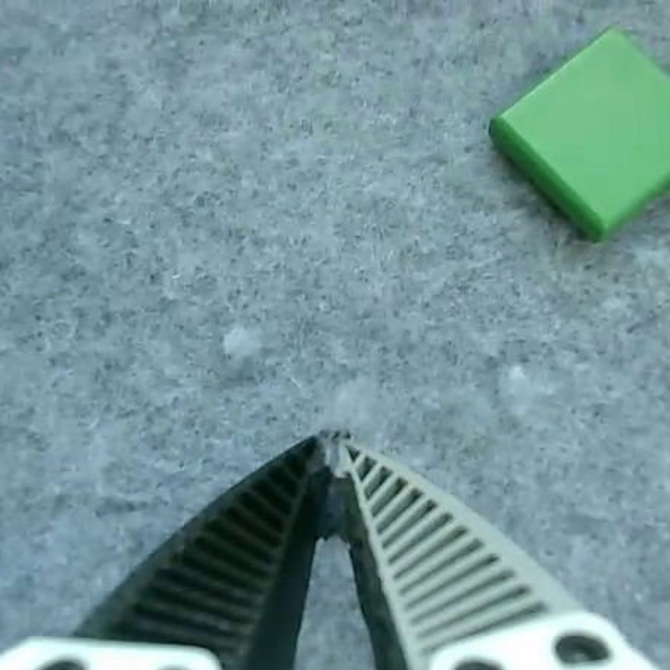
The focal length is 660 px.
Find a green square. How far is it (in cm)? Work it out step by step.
Pixel: (605, 133)
Edge pixels: (540, 188), (667, 75)
Span in the image = √((667 - 540)² + (188 - 75)²) = 170 px
Actual span ≈ 3.5 cm
Distance = focal length · actual span / span in the image = 660 · 3.5 / 170 = 13.6 cm
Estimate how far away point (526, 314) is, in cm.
14.4
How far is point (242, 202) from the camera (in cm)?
15.5
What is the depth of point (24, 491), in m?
0.15
